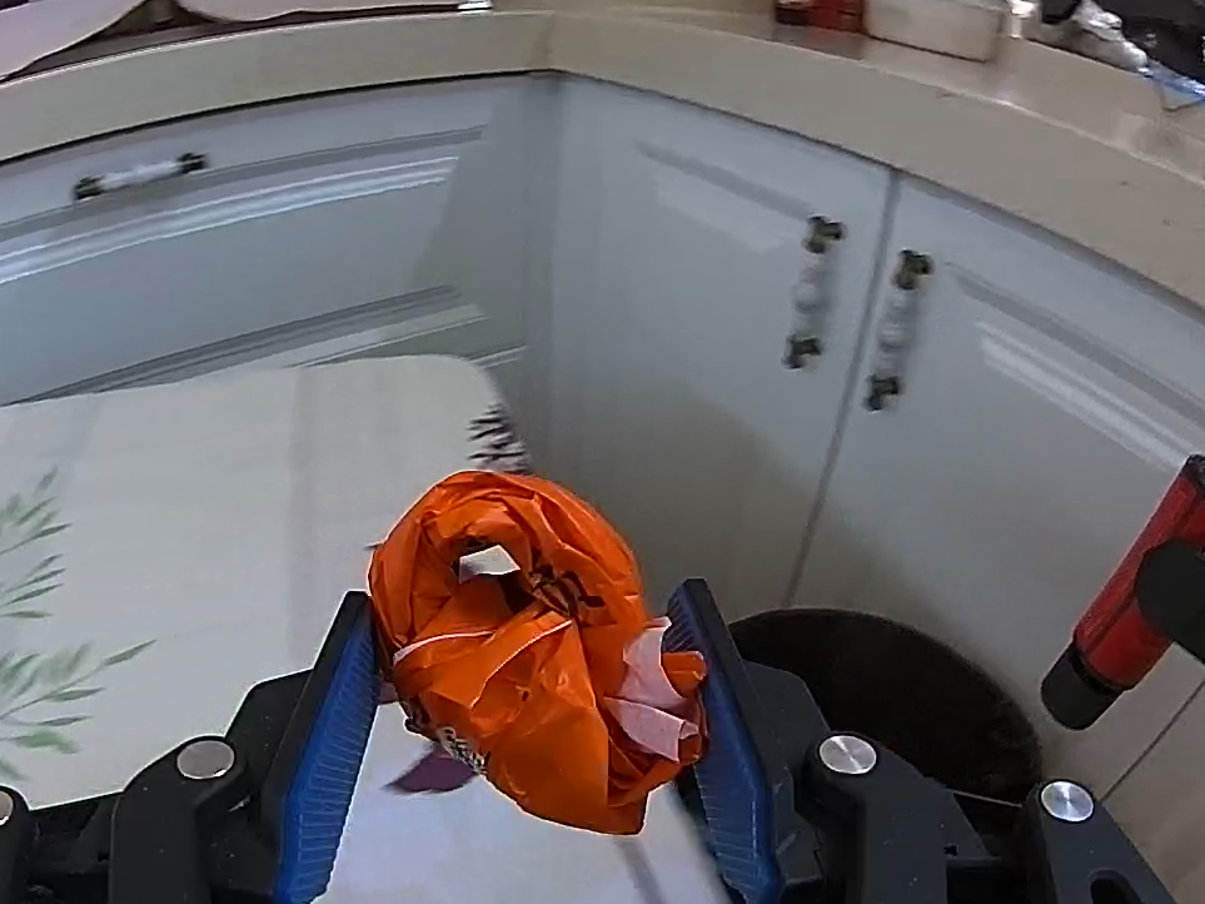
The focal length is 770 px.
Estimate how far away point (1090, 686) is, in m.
0.136
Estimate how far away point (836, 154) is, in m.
0.479
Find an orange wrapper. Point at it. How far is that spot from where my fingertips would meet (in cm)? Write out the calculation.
Where the fingertips would meet: pixel (522, 620), depth ≈ 13.1 cm
Orange wrapper: pixel (529, 661), depth ≈ 9.9 cm
Forward = object depth − fingertip depth = 9.9 − 13.1 = -3.2 cm
Right of the fingertips ≈ 0.1 cm
Down from the fingertips ≈ -0.3 cm
Straight-line distance = √(forward² + right² + down²) = √((-3.2)² + 0.1² + (-0.3)²) = 3.2 cm
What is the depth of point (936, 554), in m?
0.501
